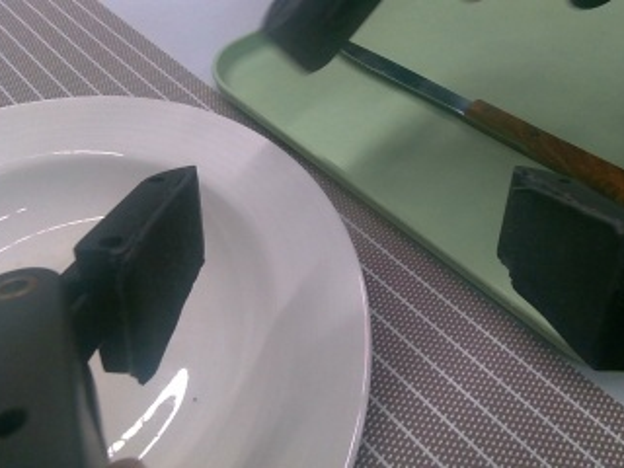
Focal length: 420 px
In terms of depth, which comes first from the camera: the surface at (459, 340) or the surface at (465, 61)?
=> the surface at (459, 340)
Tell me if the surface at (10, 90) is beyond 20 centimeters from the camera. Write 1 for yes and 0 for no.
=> 1
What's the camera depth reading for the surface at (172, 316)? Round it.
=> roughly 9 centimeters
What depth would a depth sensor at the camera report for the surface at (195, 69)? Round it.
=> roughly 26 centimeters
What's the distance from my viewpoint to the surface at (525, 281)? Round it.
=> roughly 10 centimeters
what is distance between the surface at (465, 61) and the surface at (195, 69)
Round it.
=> roughly 17 centimeters
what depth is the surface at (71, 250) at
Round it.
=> roughly 17 centimeters
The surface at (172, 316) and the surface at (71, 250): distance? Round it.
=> roughly 11 centimeters
